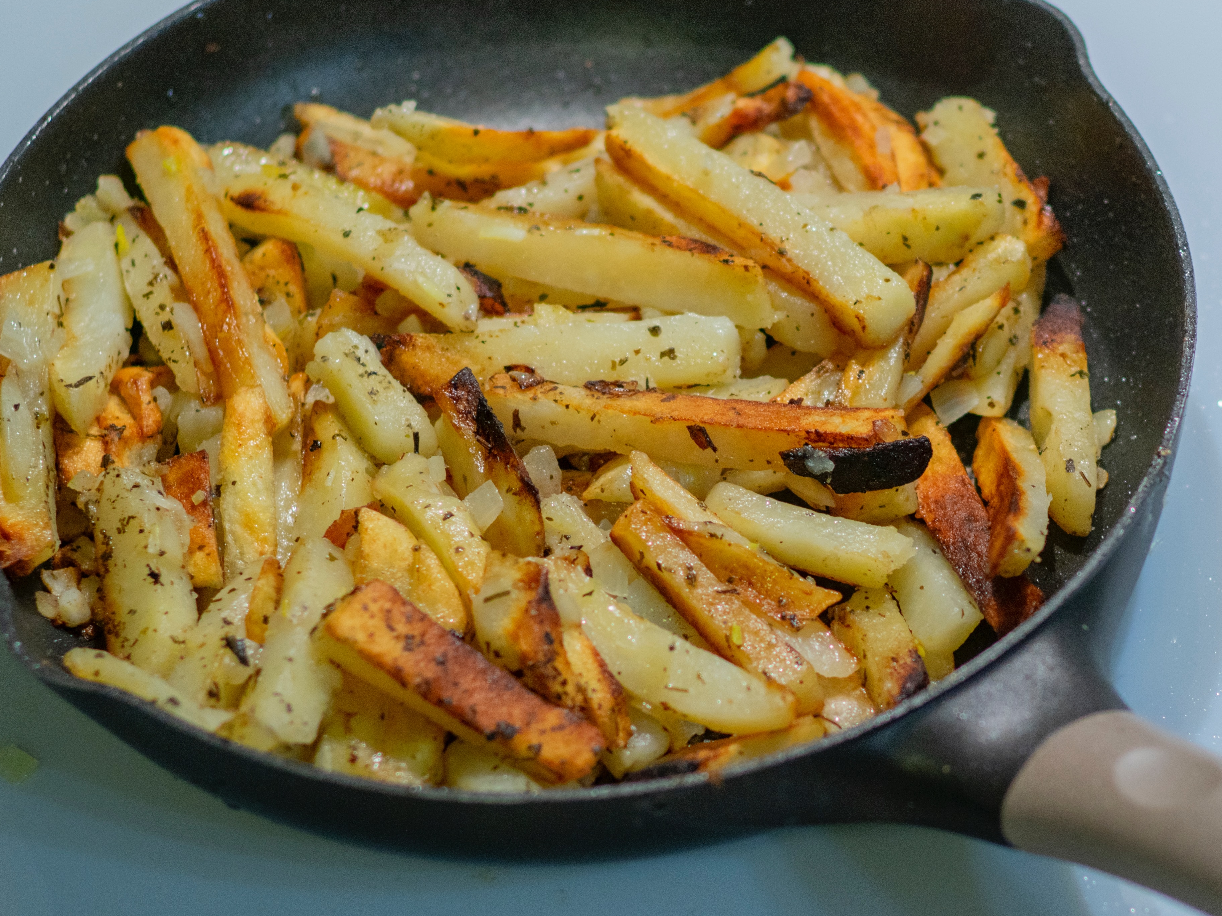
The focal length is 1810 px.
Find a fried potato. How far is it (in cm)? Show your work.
Pixel: (677, 423)
Edges: (391, 347), (902, 435)
Size in the image = √((902 - 391)² + (435 - 347)²) = 519 px
True size ≈ 10.7 cm
Depth = focal length · true size / size in the image = 1810 · 10.7 / 519 = 37.3 cm
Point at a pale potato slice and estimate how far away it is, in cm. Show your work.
Pixel: (596, 260)
Edges: (411, 224), (765, 296)
Size in the image = √((765 - 411)² + (296 - 224)²) = 361 px
True size ≈ 7.9 cm
Depth = focal length · true size / size in the image = 1810 · 7.9 / 361 = 39.6 cm
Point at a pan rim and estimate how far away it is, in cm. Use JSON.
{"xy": [611, 790], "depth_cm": 32.1}
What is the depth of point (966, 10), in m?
0.45
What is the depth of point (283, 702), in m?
0.34
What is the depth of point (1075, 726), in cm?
32.1
